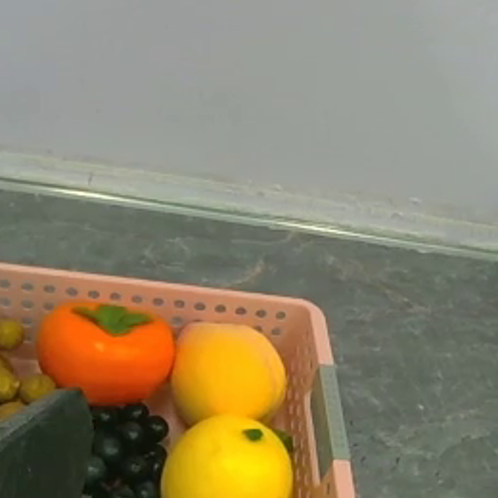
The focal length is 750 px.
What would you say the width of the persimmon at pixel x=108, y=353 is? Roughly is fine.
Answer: approximately 9 centimetres
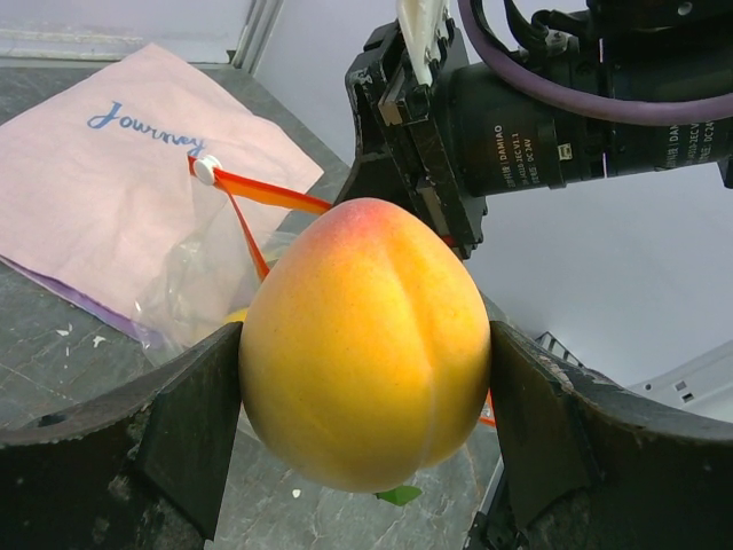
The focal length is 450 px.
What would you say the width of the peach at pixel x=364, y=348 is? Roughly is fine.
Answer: approximately 7 centimetres
